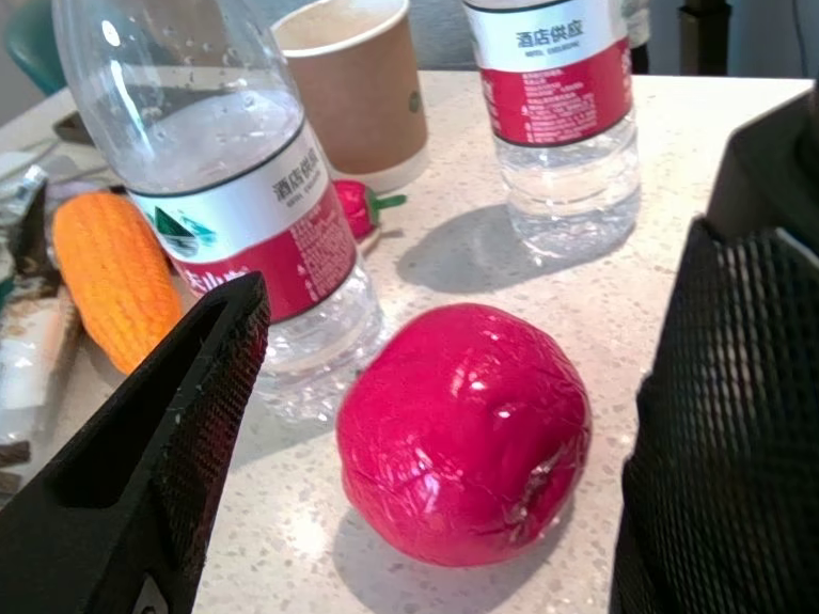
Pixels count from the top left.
Query: What's the depth to the paper cup in cm? No need to be exact.
Result: The depth is 36 cm.
Query: The red apple — how wide is it in reality in cm? No need to be exact.
Result: Around 7 cm across.
Query: What's the distance between the paper cup and the red apple in cm? No need to be exact.
Result: approx 24 cm
